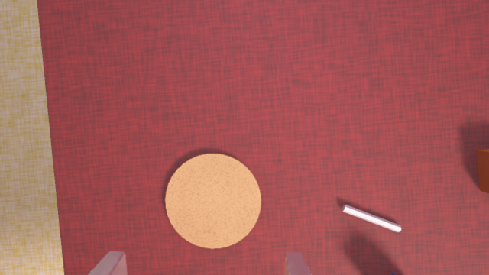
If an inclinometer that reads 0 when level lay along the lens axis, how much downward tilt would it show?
87°

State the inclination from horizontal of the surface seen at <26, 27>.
0°

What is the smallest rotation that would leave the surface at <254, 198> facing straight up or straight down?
0°

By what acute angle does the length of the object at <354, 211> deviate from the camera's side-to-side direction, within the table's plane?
21°

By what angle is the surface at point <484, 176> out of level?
90°

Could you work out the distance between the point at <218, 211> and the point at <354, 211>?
14.0 cm

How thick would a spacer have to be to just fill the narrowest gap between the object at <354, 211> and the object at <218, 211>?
8.5 cm

